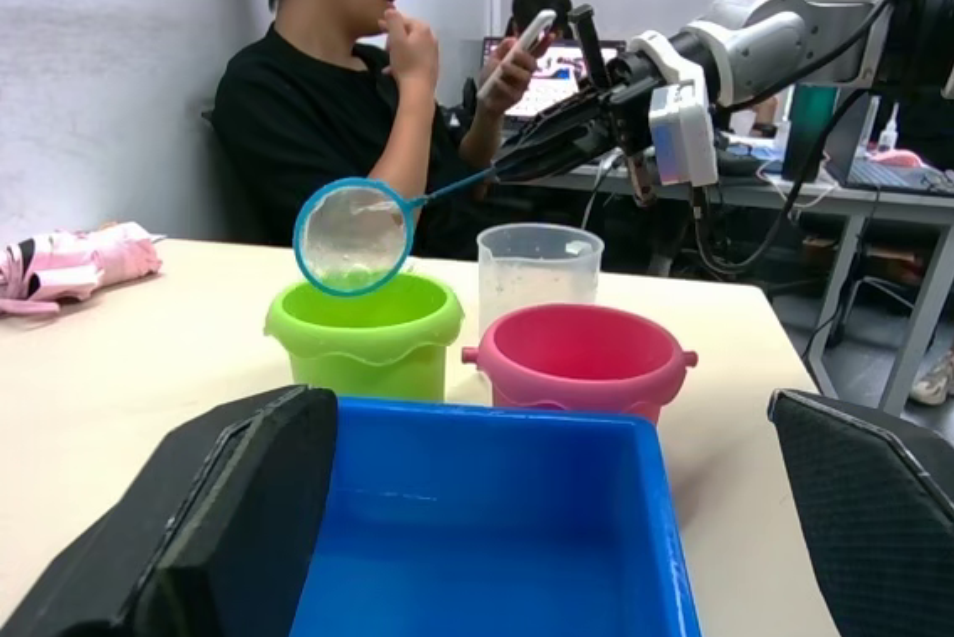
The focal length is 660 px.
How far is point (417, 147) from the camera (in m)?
0.96
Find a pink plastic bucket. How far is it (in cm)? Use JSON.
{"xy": [558, 355], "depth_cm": 43.1}
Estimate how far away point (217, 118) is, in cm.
90.0
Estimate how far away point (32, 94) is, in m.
0.69
